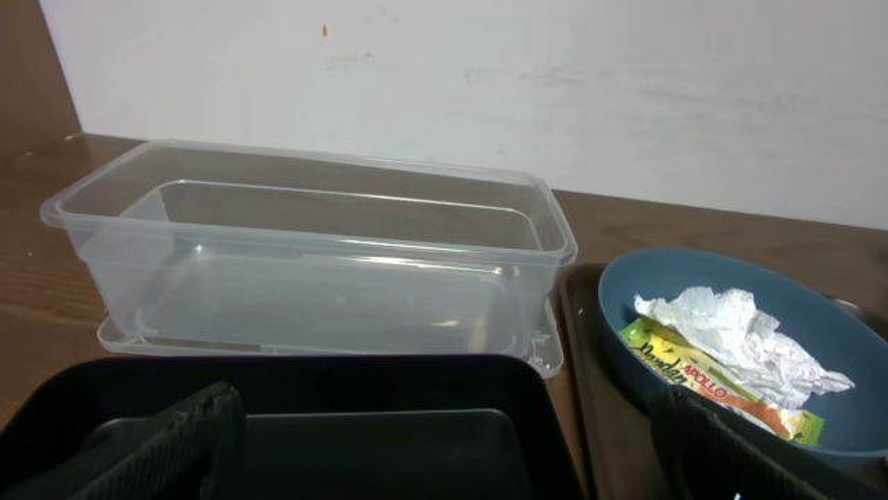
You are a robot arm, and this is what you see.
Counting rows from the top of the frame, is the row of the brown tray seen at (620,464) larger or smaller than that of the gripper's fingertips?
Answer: The row number is larger for the brown tray seen at (620,464).
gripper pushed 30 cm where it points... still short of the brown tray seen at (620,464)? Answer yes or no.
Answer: no
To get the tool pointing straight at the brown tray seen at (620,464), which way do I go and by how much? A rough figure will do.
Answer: Roughly 10 cm to the right and 16 cm down.
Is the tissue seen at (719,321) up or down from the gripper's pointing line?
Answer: To aim directly at the tissue seen at (719,321), the end effector must shift, in its own frame, down.
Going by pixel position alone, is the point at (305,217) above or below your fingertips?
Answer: In the 2D image, the point at (305,217) is above the fingertips.
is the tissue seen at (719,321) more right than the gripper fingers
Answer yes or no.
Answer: yes
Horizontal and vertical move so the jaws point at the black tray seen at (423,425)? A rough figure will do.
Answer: Adjust 1 cm to the left and 15 cm down.
